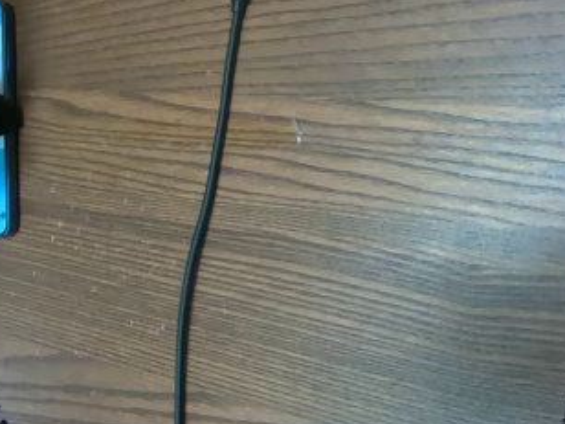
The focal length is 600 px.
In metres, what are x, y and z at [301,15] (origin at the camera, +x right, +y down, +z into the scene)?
(0.010, -0.103, 0.309)

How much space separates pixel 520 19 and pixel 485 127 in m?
0.05

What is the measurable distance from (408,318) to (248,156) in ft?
0.39

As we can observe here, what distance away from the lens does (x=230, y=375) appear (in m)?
0.32

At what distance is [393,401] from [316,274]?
71 millimetres

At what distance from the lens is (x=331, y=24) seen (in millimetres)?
301

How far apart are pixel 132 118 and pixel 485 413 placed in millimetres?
248

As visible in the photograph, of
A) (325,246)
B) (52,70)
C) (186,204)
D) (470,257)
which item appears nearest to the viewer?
(470,257)

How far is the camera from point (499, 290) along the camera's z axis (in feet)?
0.87

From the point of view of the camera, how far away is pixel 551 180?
25.7 centimetres

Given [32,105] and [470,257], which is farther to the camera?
[32,105]

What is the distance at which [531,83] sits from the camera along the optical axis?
261mm

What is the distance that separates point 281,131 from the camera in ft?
1.02

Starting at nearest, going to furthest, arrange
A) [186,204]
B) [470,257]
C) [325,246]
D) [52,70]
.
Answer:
[470,257] → [325,246] → [186,204] → [52,70]

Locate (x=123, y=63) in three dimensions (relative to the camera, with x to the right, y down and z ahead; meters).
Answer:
(-0.095, -0.090, 0.358)

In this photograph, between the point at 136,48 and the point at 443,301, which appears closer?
the point at 443,301

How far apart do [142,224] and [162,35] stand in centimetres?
11.1

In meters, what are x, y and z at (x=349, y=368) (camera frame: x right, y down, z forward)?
(0.033, 0.077, 0.295)

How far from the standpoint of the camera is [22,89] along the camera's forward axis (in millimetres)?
394

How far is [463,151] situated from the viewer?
0.27 metres

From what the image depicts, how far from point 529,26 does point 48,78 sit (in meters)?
0.29

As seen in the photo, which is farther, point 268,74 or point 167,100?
point 167,100

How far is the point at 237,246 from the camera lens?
0.32m
